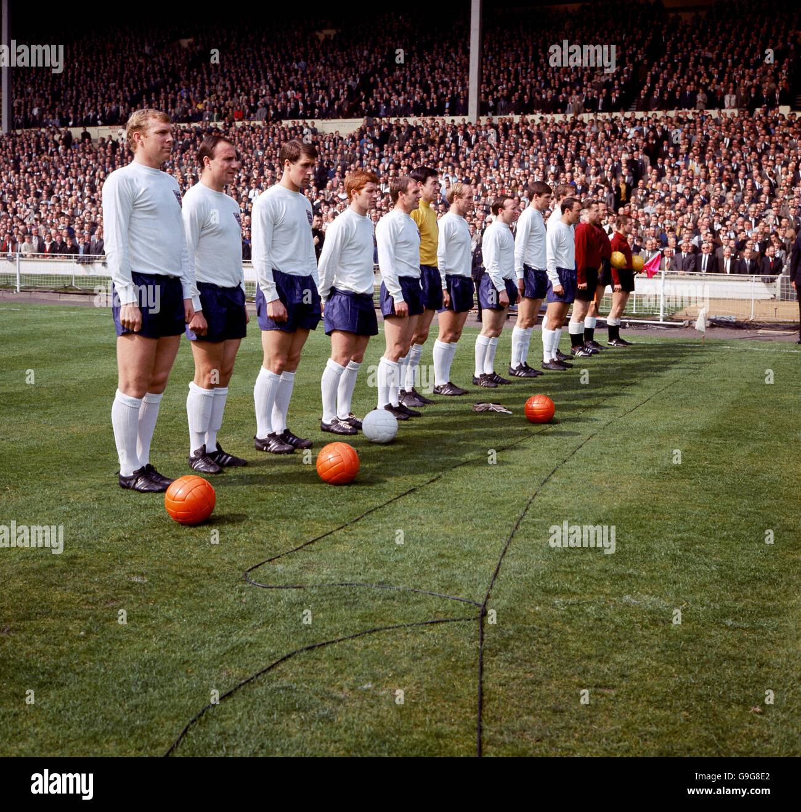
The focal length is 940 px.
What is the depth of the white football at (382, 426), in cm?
748.4
